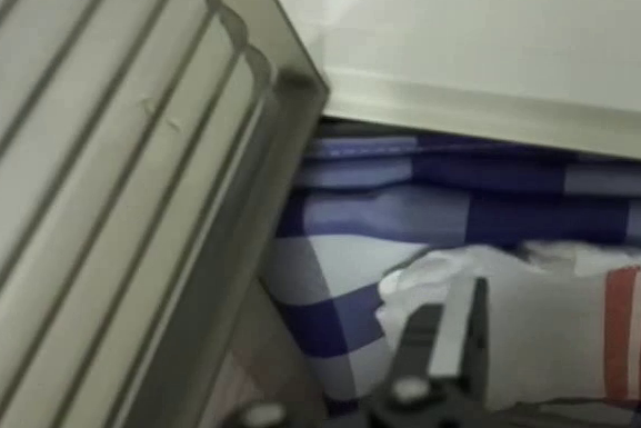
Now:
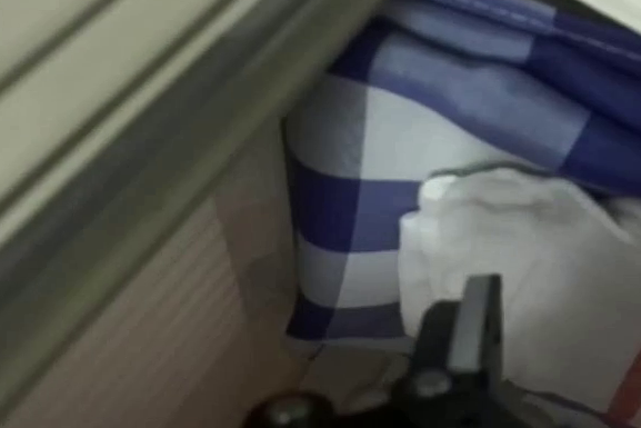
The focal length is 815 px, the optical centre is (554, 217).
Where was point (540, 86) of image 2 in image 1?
[429, 189]
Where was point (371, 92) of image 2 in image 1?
[312, 239]
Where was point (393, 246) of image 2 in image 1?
[379, 335]
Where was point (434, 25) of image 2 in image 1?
[338, 176]
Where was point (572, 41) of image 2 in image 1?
[439, 151]
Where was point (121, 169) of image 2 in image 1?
[164, 371]
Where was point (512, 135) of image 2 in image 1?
[421, 232]
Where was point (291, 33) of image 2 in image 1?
[238, 236]
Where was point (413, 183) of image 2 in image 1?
[372, 286]
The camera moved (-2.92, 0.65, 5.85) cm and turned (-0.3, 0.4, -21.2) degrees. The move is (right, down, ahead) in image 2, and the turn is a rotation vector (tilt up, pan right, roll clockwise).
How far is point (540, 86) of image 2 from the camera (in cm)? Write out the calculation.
Same point in image 1: (429, 189)
Lens distortion: small
Corrected for the turn = (429, 189) rotated by (0.3, -0.4, 21.2) degrees = (443, 140)
Shift in x = 443 - 540 = -97 px
Pixels from centre = 443 - 554 = -111 px
Depth = (focal length * move right - pixels from centre * move ahead) / shift = (815 * (-2.92) - (-111) * 5.85) / (-97) = (-2379.8 - (-649.35)) / (-97) = -1730.45 / (-97) = 17.8 cm
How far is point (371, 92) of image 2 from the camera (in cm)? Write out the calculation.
Same point in image 1: (312, 239)
Lens distortion: small
Corrected for the turn = (312, 239) rotated by (0.3, -0.4, 21.2) degrees = (315, 145)
Shift in x = 315 - 371 = -56 px
Pixels from centre = 315 - 554 = -239 px
Depth = (focal length * move right - pixels from centre * move ahead) / shift = (815 * (-2.92) - (-239) * 5.85) / (-56) = (-2379.8 - (-1398.15)) / (-56) = -981.65 / (-56) = 17.5 cm
